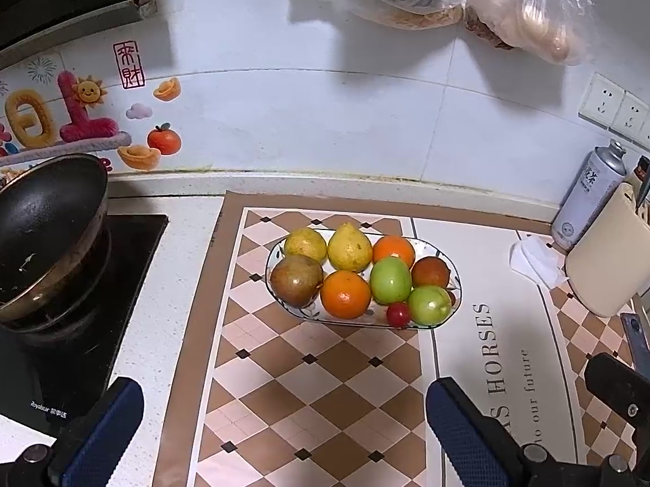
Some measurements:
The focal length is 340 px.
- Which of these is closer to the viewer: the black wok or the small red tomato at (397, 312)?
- the small red tomato
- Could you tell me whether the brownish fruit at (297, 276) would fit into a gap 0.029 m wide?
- no
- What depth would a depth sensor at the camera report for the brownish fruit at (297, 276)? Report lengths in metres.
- 0.402 m
